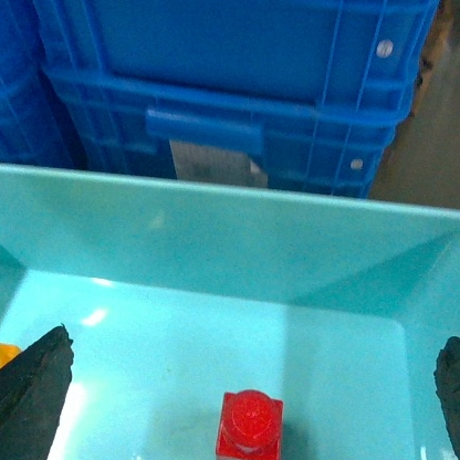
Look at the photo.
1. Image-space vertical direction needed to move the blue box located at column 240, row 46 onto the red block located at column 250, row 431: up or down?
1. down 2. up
1
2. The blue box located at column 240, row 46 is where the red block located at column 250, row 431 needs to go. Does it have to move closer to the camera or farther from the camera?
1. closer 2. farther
2
